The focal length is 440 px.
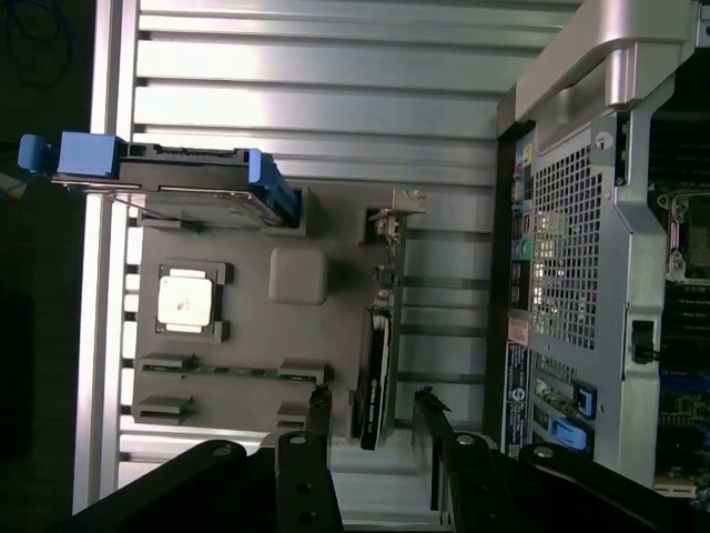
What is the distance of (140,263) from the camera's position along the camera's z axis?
0.367 m

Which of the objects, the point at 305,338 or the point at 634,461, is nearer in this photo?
the point at 634,461

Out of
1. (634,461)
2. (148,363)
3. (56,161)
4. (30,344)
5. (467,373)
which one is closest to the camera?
(634,461)

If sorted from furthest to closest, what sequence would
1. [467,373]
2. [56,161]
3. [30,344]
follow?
[30,344], [467,373], [56,161]

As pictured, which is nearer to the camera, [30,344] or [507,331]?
[507,331]

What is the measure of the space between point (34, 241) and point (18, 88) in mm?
441

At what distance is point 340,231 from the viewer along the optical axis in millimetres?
363

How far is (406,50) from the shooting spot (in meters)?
0.368

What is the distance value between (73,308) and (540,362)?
4.229ft

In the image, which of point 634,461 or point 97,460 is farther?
point 97,460

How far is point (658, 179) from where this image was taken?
13.60 inches

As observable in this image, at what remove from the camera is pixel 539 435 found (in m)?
0.326

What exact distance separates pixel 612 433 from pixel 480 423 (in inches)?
6.56

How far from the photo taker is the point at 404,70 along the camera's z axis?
0.368 m

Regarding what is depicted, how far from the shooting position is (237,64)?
0.371 meters

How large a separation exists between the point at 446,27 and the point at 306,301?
28.5 cm

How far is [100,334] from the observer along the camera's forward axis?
1.218ft

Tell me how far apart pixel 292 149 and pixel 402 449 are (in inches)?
10.60

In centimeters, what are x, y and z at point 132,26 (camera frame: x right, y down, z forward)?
(-19.1, -21.2, 37.3)

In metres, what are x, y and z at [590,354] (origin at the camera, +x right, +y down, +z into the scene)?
(0.123, 0.043, 0.226)

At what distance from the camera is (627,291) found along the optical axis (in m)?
0.198

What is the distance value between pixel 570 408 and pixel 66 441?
55.08 inches

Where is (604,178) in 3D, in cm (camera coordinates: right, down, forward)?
(12.7, -4.8, 22.1)
